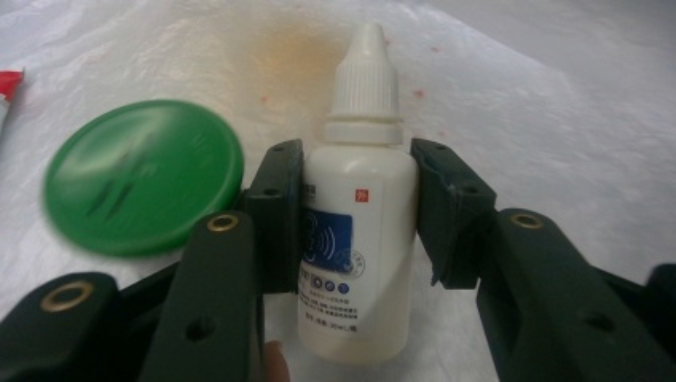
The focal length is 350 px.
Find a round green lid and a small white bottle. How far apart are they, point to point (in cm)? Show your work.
Round green lid: pixel (144, 174), depth ≈ 7.2 cm
Small white bottle: pixel (359, 239), depth ≈ 7.9 cm
Offset in the image plane ≈ 4.8 cm
Depth offset = 7.9 - 7.2 = 0.7 cm
Distance = √(offset in the image plane² + depth offset²) = √(4.8² + 0.7²) = 4.9 cm
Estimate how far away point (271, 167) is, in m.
0.084
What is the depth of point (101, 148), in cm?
7.3
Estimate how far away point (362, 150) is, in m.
0.082
